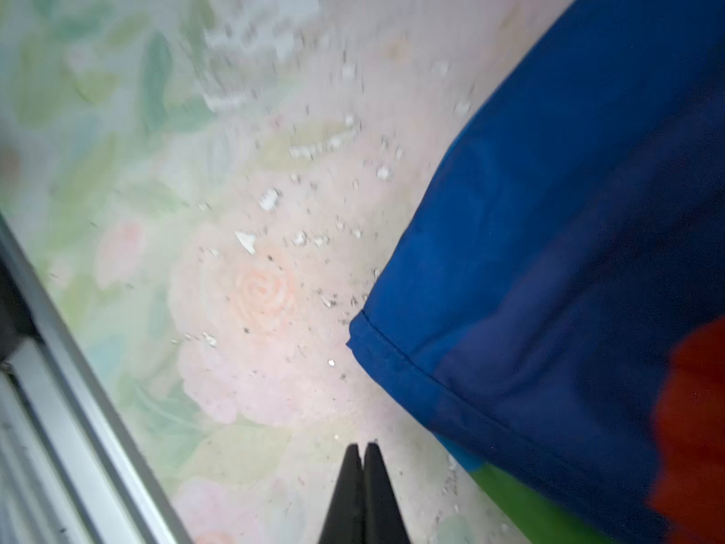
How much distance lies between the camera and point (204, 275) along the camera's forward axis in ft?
0.554

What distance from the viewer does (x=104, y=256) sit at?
0.601 ft

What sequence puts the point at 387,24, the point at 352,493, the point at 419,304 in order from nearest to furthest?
the point at 352,493 < the point at 419,304 < the point at 387,24

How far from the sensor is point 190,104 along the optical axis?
0.595 feet

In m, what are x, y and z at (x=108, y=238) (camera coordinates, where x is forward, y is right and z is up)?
(0.184, -0.155, 0.019)

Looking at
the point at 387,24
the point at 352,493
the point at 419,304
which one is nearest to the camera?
the point at 352,493

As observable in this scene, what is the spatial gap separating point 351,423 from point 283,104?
16.1cm

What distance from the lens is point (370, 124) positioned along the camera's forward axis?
159 millimetres

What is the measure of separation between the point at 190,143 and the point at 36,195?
0.386ft

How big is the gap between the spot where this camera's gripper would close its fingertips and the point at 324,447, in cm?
6.3

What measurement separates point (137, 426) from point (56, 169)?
164mm

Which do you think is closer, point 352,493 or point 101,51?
point 352,493

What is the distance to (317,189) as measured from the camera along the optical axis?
161 mm

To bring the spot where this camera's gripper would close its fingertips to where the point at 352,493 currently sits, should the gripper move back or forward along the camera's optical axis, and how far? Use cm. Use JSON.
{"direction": "back", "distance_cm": 2.2}

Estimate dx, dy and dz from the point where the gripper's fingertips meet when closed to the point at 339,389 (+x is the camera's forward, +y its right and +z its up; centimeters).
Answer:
(5.6, -0.8, -0.1)

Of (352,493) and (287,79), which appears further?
(287,79)

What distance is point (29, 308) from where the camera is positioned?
0.624 ft

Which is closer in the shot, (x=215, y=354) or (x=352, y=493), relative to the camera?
(x=352, y=493)

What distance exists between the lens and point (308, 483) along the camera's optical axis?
5.79 inches

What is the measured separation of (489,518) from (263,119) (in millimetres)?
214

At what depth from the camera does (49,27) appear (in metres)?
0.210

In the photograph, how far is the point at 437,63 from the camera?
0.155 m

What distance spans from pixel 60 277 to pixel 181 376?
10.6 centimetres

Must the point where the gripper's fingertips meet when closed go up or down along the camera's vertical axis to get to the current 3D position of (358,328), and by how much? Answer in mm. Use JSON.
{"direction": "up", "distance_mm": 28}

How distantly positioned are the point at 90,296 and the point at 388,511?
0.210 m

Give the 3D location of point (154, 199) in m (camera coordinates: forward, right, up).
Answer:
(0.180, -0.123, 0.040)

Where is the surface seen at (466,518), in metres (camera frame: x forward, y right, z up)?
(0.132, 0.045, -0.101)
